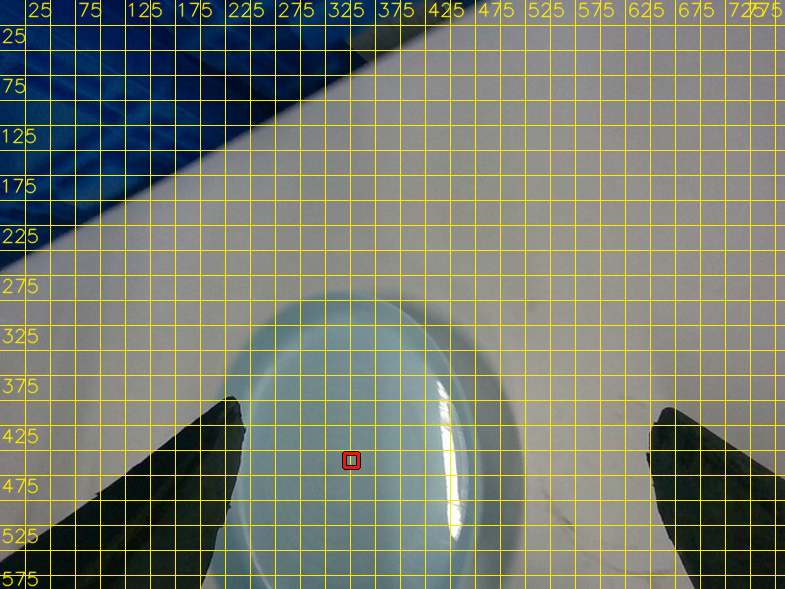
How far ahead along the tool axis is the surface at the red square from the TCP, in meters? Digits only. 0.103
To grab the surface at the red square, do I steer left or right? left
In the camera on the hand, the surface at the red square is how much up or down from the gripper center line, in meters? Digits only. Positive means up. -0.127
